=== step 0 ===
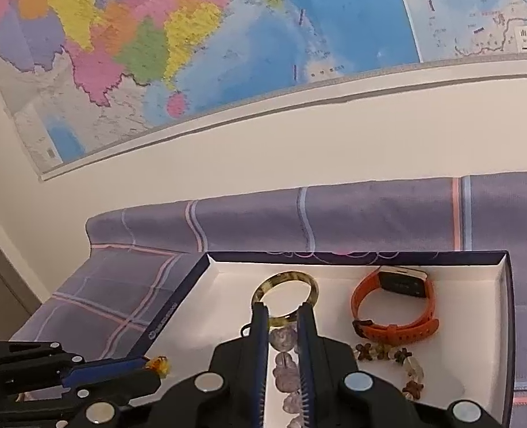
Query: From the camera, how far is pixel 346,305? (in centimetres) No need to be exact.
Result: Approximately 28 centimeters.
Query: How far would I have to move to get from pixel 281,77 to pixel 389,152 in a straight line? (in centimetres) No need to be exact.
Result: Approximately 13 centimeters.
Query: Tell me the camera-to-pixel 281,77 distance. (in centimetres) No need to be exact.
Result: Approximately 33 centimeters.
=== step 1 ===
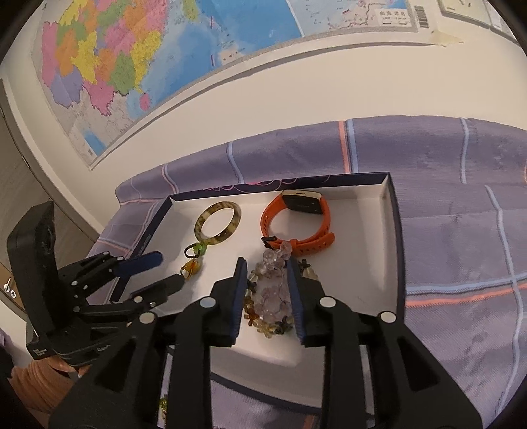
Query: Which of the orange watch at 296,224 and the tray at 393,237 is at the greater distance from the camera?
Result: The orange watch.
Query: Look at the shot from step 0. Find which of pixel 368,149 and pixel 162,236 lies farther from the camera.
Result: Pixel 162,236.
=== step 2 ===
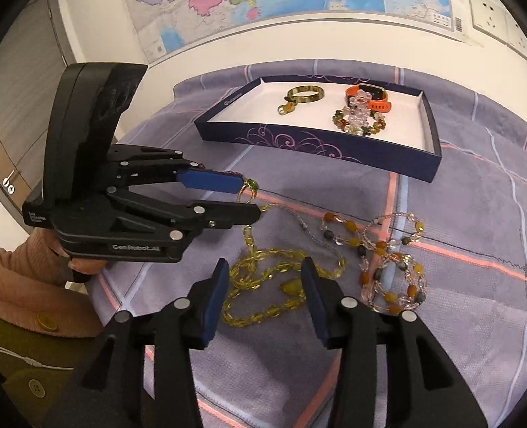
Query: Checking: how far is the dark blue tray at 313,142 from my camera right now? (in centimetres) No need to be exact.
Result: Approximately 19 centimeters.
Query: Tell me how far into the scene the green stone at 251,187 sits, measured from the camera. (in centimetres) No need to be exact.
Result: Approximately 19 centimeters.
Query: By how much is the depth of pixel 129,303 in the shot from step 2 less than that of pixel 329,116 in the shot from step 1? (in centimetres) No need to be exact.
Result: 9 centimeters.
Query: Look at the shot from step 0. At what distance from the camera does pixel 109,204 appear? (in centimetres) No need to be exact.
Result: Approximately 63 centimeters.
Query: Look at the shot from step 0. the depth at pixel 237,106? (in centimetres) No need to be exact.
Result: Approximately 37 centimeters.
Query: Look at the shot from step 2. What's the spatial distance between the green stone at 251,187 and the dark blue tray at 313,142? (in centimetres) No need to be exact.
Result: Approximately 8 centimeters.
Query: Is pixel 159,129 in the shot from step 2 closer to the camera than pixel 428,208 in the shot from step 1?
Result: Nope.
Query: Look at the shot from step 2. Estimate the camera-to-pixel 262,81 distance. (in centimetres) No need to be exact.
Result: Approximately 35 centimeters.
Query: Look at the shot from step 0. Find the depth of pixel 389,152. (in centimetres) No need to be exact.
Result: Approximately 33 centimeters.
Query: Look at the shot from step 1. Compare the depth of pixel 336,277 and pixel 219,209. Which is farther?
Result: Pixel 219,209.
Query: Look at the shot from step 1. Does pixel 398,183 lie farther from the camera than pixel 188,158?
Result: Nope.
